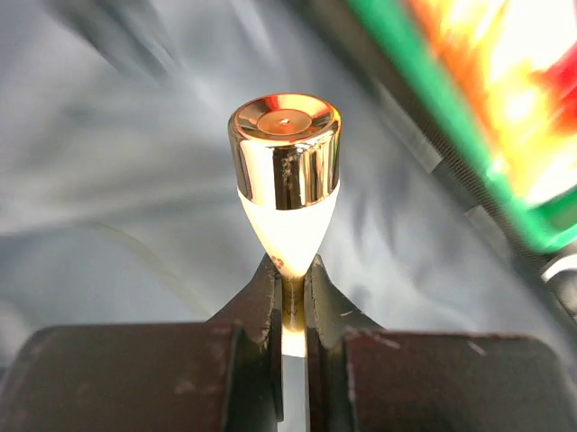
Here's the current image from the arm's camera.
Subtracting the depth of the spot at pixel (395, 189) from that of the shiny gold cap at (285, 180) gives -0.185 m.
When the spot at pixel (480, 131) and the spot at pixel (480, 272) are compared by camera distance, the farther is the spot at pixel (480, 272).
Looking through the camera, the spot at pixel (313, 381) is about 0.053 m away.
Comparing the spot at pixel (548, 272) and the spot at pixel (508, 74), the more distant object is the spot at pixel (548, 272).
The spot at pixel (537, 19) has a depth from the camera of 0.195 m.
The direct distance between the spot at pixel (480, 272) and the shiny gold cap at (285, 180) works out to 0.248 m.
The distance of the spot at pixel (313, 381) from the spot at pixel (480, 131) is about 0.238 m.
